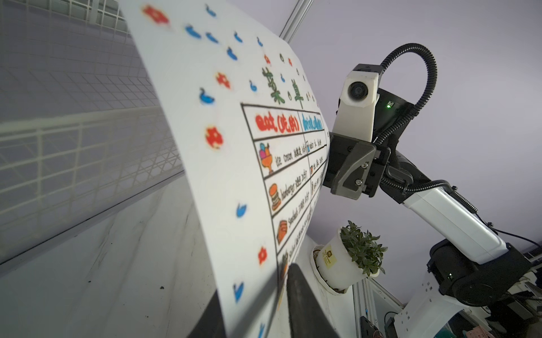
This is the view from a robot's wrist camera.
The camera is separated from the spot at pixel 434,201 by 31.2 centimeters.
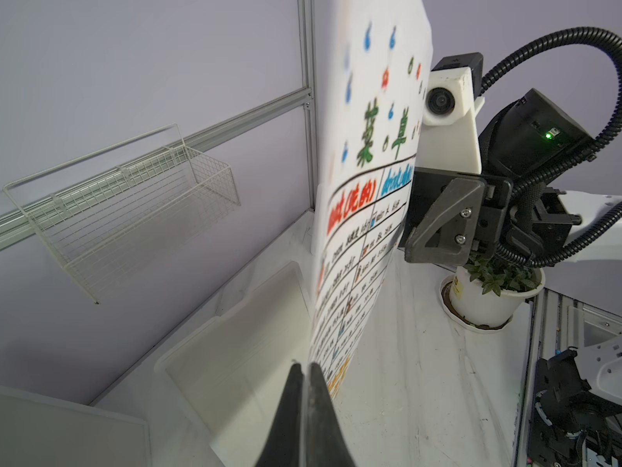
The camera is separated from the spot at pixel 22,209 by 36.3 centimeters.
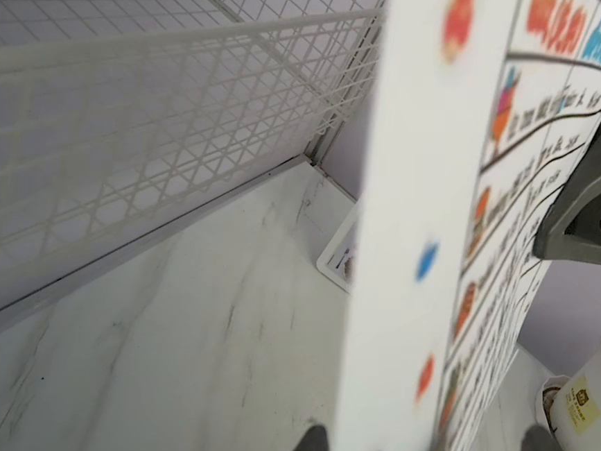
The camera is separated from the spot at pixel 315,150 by 85.1 centimeters.
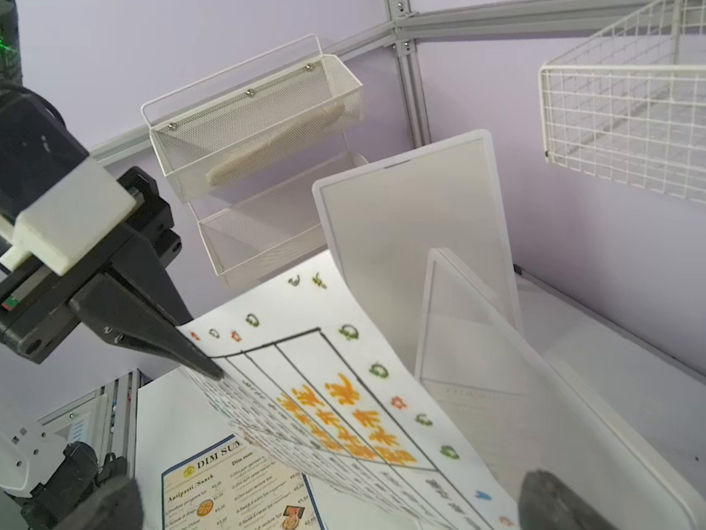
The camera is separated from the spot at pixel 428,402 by 14.9 centimeters.
